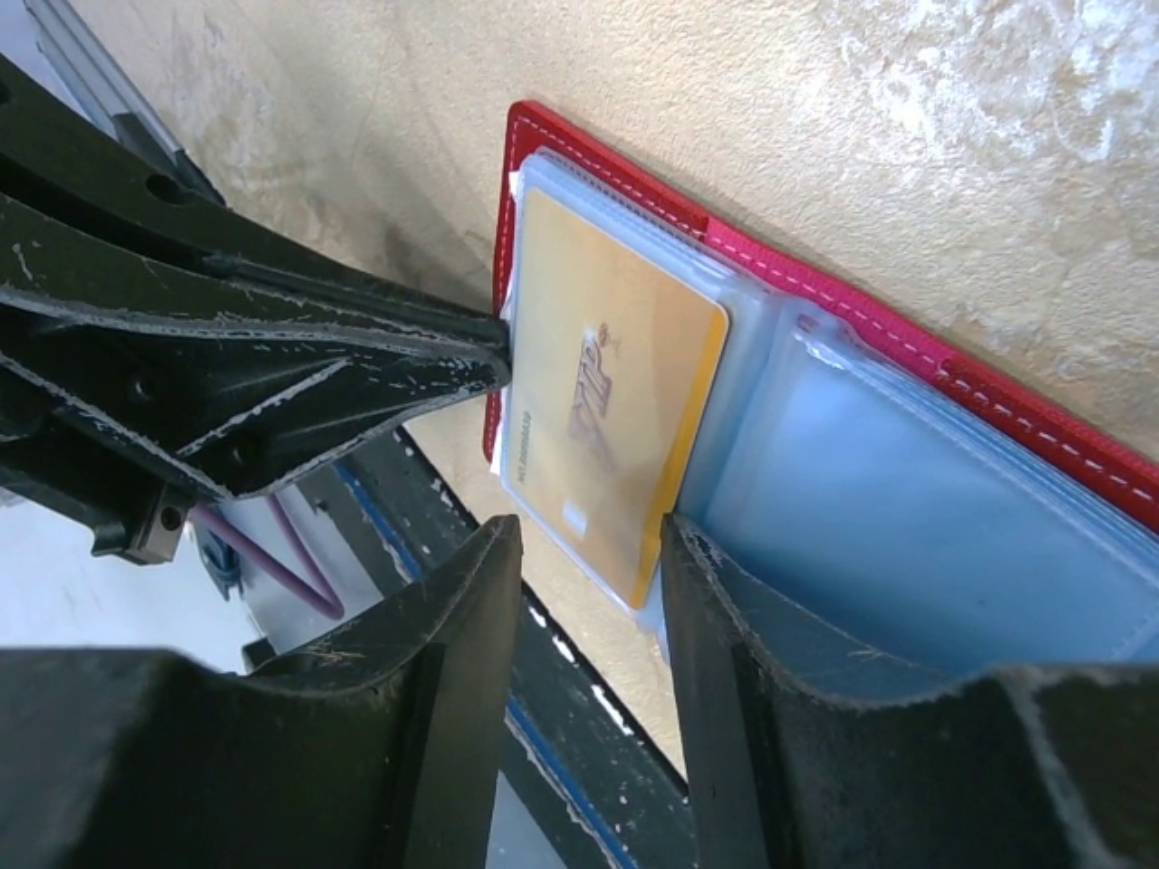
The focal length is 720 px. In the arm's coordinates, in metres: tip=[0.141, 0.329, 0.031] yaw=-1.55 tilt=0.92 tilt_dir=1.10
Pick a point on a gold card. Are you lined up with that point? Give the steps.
Gold card: pixel (607, 388)
Going straight down, the gripper lands at: (629, 510)
Offset right in the picture ~ -0.006 m
Offset up in the picture ~ 0.027 m
Picture right, in the arm's axes = (cos(yaw), sin(yaw)) = (cos(-1.55), sin(-1.55)) = (0.021, -1.000)
Picture up, in the arm's axes = (-sin(yaw), cos(yaw)) = (1.000, 0.021)
Move = offset right * picture right + offset up * picture up = -0.006 * (0.021, -1.000) + 0.027 * (1.000, 0.021) = (0.027, 0.007) m
Target = tip + move = (0.141, 0.329) + (0.027, 0.007) = (0.168, 0.336) m
Distance to move = sqrt(0.027**2 + 0.007**2) = 0.028 m
Lined up (within 0.02 m)? 0.028 >= 0.02, so no
